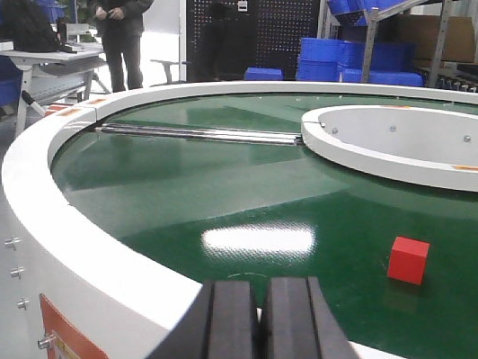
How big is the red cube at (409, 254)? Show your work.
Real size ≈ 4.7 cm
Endpoints: (403, 281), (413, 239)
Apparent size = √((413 − 403)² + (281 − 239)²) = 43 px
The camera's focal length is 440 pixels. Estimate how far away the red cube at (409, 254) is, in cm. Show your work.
Depth = focal length × real size ÷ apparent size = 440 × 4.7 ÷ 43 = 48.1 cm
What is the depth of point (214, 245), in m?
0.53
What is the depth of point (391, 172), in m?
0.78
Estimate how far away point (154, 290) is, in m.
0.37
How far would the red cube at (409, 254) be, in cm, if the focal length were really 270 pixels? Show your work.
Depth = focal length × real size ÷ apparent size = 270 × 4.7 ÷ 43 = 29.5 cm
